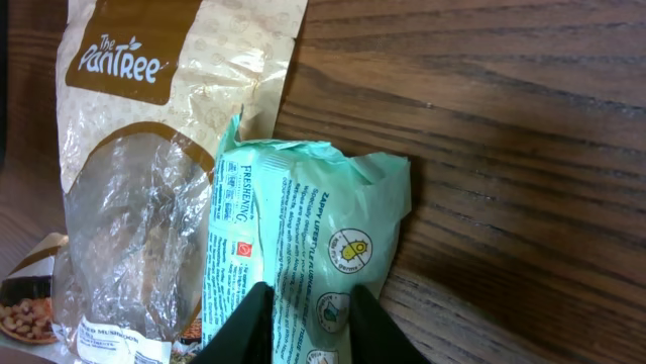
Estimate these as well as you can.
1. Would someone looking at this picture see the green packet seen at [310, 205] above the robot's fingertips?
Yes.
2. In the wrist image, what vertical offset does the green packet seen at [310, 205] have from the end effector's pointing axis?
Up: 25 mm.
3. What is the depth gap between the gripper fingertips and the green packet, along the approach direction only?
About 11 mm.
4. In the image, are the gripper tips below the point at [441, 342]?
No.
